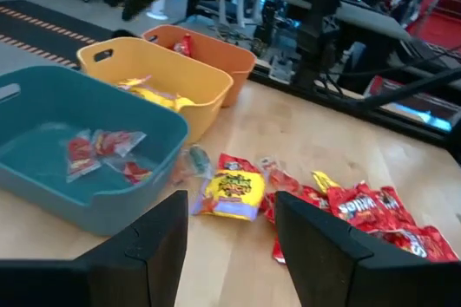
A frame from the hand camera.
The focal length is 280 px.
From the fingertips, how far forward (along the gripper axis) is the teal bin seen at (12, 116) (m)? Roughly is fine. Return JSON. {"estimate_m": 0.21}
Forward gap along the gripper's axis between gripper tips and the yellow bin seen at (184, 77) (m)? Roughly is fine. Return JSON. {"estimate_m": 0.38}
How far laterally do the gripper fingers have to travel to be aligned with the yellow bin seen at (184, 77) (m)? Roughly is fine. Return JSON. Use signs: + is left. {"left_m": 0.06}
